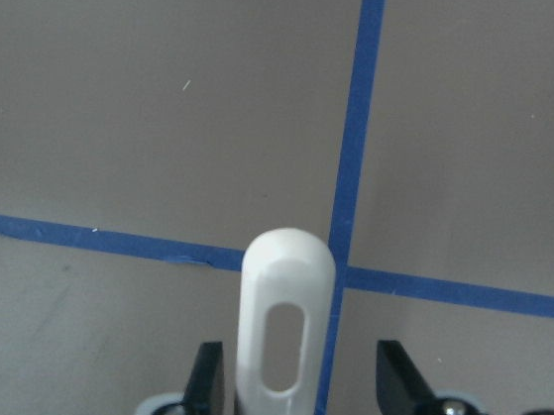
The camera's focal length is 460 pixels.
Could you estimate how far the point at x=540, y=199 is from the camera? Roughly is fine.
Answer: It's about 20 cm away.
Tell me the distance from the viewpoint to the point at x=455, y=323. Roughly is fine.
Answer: 21 cm from the camera.
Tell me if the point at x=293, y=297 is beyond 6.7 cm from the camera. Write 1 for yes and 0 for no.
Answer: 1
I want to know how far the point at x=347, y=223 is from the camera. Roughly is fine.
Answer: Depth: 20 cm.
